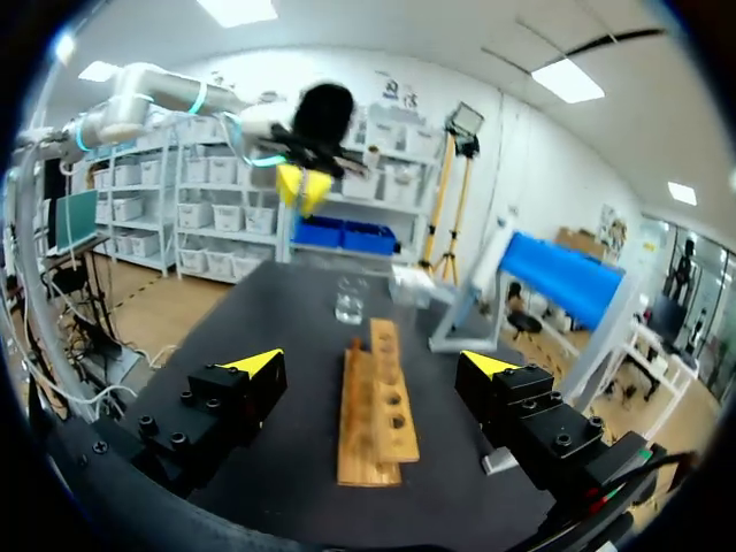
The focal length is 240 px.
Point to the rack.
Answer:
[374, 415]

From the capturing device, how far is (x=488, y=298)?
2.768 metres

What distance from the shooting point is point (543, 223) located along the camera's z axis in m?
2.573

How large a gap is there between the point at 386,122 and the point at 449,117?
1.606 feet

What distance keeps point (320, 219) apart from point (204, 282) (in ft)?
4.474

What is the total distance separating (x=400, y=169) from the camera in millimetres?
1699

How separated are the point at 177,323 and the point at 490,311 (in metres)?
3.010

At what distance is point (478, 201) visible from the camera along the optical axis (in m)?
2.416

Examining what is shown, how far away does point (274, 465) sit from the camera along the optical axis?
0.624ft

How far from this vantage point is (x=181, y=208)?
1693mm

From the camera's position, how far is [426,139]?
1707 millimetres

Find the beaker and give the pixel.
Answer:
(351, 301)

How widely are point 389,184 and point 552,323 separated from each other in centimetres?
240.2

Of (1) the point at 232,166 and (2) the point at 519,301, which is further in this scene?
(2) the point at 519,301

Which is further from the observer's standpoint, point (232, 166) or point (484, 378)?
point (232, 166)

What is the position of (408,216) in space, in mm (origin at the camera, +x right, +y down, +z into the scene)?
(366, -542, 2441)

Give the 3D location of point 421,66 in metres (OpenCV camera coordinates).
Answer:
(0.517, -2.178, 1.884)

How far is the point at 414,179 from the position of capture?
1767 mm

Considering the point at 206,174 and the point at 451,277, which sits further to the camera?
the point at 451,277
